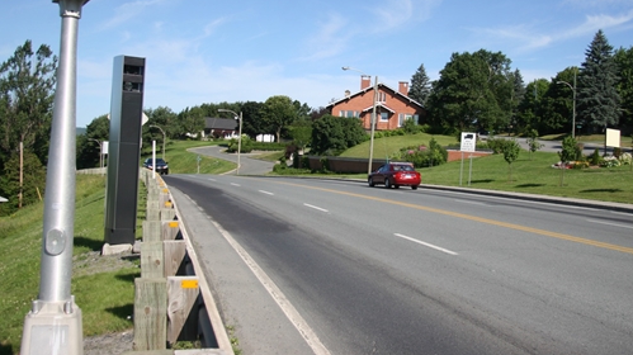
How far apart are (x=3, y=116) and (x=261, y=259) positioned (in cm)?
7889

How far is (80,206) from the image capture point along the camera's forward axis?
31.5m

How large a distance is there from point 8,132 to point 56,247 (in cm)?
8338

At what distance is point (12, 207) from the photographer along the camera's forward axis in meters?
64.0

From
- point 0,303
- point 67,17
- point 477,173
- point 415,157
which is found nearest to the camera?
point 67,17

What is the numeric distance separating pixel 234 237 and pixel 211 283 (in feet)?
16.3

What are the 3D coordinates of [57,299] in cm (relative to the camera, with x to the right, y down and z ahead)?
(-200, 95, 506)

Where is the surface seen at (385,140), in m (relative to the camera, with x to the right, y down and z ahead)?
(8.43, -4.59, 78.50)

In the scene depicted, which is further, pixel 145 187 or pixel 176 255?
pixel 145 187

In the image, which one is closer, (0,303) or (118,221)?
(0,303)

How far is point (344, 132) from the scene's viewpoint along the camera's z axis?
77173 mm

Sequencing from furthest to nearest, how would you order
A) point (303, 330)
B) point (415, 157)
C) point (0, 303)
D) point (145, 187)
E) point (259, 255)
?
point (415, 157), point (145, 187), point (259, 255), point (0, 303), point (303, 330)

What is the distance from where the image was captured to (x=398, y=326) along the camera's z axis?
688 cm

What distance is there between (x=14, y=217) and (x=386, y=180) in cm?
3053

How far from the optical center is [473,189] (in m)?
33.4

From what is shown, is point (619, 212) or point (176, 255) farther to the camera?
point (619, 212)

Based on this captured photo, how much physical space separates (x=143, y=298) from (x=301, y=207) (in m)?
16.2

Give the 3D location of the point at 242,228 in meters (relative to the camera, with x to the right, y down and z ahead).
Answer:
(-1.78, 1.24, 15.64)

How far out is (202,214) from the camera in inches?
751

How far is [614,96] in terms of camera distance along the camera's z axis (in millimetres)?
76100

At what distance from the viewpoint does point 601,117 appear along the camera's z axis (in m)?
74.4

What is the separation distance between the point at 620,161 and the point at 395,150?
3075 cm

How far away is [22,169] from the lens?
66.0 m
